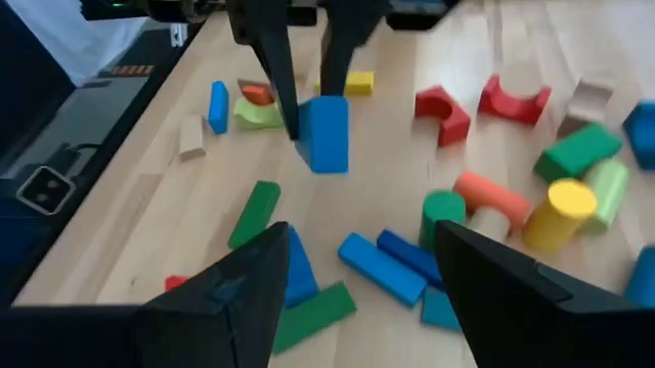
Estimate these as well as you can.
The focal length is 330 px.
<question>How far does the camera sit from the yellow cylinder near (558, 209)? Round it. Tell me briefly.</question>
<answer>The yellow cylinder near (558, 209) has a depth from the camera of 0.23 m.</answer>
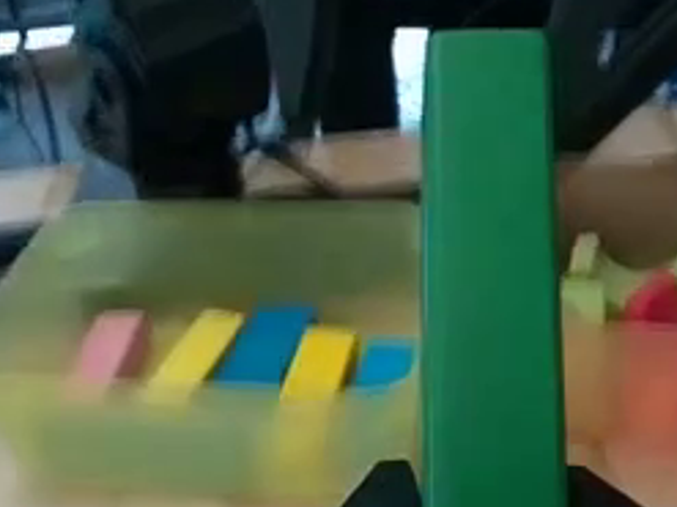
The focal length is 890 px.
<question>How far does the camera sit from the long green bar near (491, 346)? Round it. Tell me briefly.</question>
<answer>The long green bar near (491, 346) has a depth from the camera of 0.09 m.</answer>
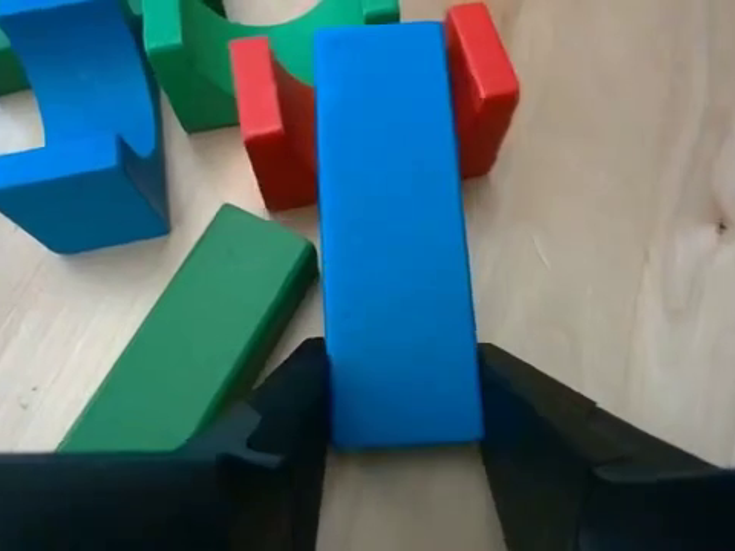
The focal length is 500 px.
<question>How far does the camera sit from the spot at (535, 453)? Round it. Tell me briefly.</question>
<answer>The spot at (535, 453) has a depth from the camera of 0.07 m.</answer>
